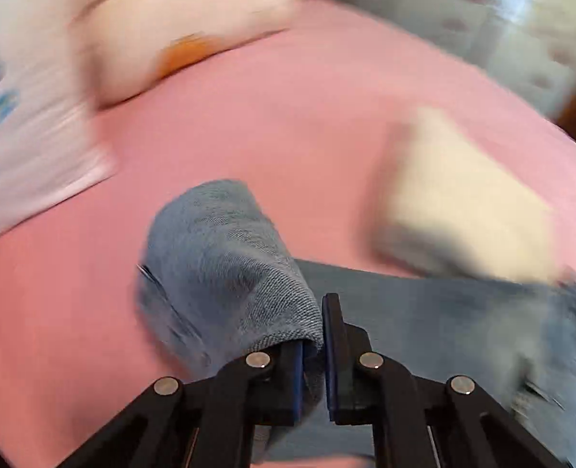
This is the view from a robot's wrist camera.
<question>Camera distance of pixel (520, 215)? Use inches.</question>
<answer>Somewhere near 13.2 inches.</answer>
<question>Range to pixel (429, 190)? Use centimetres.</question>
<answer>Approximately 30.0 centimetres.</answer>
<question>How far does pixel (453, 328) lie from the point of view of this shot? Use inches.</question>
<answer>Somewhere near 11.0 inches.</answer>
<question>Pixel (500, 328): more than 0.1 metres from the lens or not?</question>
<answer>yes</answer>
